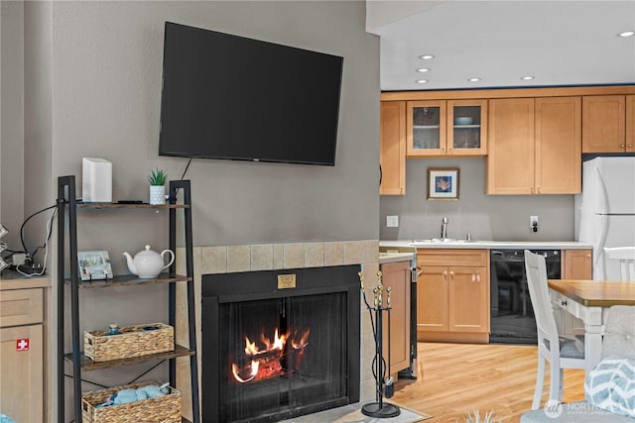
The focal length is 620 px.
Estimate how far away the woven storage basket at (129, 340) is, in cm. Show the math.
Opposite edges: (83, 348), (174, 336)
Physical span ~ 40.2 cm
Span in pixels = sqrt((174 - 83)**2 + (348 - 336)**2) = 92 px
Distance = focal length * physical span / span in pixels = 620 * 40.2 / 92 = 270.9 cm
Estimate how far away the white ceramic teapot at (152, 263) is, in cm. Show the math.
Opposite edges: (122, 255), (175, 255)
Physical span ~ 23.8 cm
Span in pixels = 175 - 122 = 53 px
Distance = focal length * physical span / span in pixels = 620 * 23.8 / 53 = 278.4 cm
